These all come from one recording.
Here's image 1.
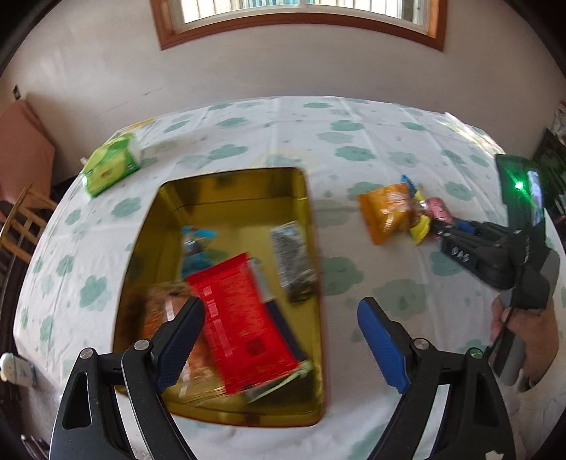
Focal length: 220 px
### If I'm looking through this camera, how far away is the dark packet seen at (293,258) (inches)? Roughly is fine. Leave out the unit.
7

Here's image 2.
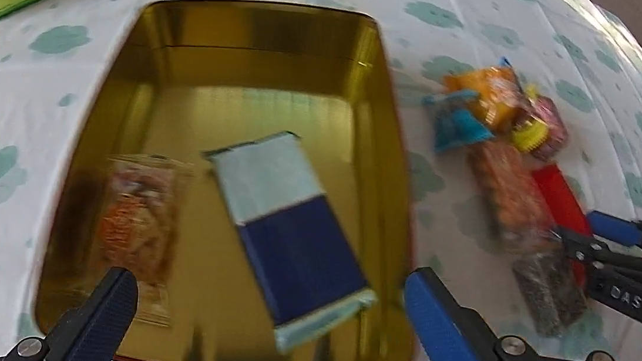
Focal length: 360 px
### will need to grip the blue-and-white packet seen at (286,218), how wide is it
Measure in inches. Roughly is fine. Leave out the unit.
2

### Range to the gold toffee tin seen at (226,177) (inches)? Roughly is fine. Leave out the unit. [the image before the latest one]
9

